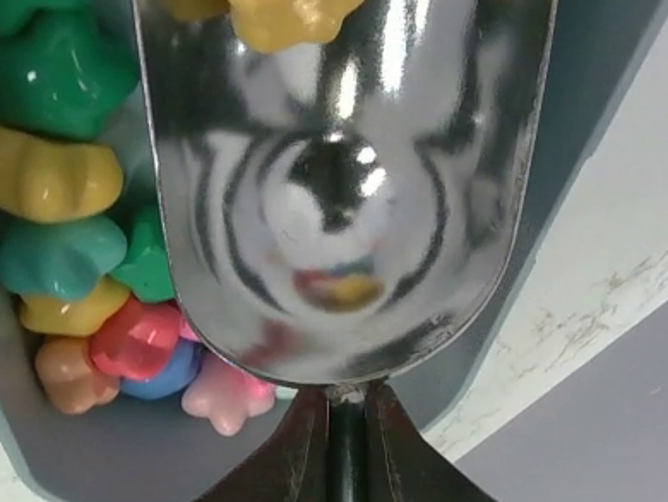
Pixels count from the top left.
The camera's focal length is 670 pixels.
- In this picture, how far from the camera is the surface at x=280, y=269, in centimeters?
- 11.5 cm
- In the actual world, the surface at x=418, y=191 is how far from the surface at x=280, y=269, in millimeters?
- 27 mm
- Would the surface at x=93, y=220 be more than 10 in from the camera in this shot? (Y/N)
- N
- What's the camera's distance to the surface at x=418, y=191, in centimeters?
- 11.3 cm
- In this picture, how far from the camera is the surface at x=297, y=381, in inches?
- 4.8 in
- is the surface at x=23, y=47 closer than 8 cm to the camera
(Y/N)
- N
